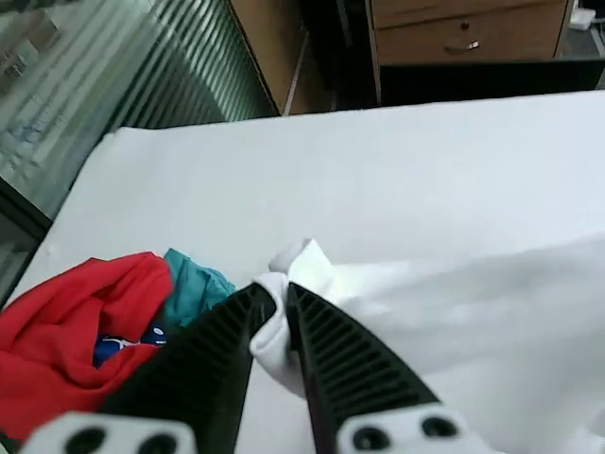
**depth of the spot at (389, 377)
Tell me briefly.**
Its depth is about 9.0 centimeters.

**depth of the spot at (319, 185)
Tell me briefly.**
Its depth is about 49.2 centimeters.

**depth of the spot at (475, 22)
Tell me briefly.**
Its depth is about 126.0 centimeters.

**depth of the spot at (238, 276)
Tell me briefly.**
Its depth is about 44.7 centimeters.

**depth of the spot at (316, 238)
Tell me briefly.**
Its depth is about 45.4 centimeters.

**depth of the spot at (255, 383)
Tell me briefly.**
Its depth is about 37.7 centimeters.

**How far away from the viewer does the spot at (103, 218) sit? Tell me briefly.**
Somewhere near 53.4 centimeters.

